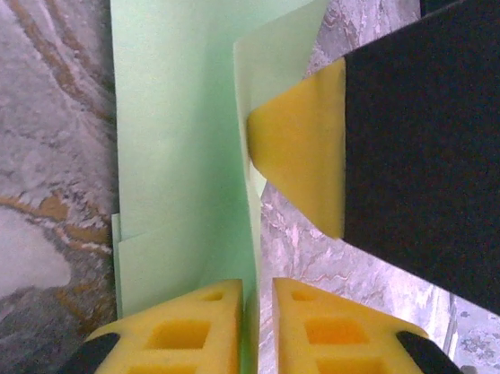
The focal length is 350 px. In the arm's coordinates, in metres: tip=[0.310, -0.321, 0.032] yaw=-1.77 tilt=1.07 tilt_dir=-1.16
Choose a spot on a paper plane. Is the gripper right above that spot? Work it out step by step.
Paper plane: at (174, 102)
Where the gripper would land: (255, 297)
Offset right in the picture: about -0.018 m
Offset up in the picture: about 0.050 m
Picture right, in the arm's axes = (cos(yaw), sin(yaw)) = (cos(-1.77), sin(-1.77)) = (-0.198, -0.980)
Picture up, in the arm's axes = (-sin(yaw), cos(yaw)) = (0.980, -0.198)
Move = offset right * picture right + offset up * picture up = -0.018 * (-0.198, -0.980) + 0.050 * (0.980, -0.198) = (0.053, 0.008) m
New position = tip + move = (0.310, -0.321) + (0.053, 0.008) = (0.363, -0.313) m
Distance to move = sqrt(0.053^2 + 0.008^2) = 0.054 m
Lined up (within 0.02 m)? 0.054 >= 0.02, so no
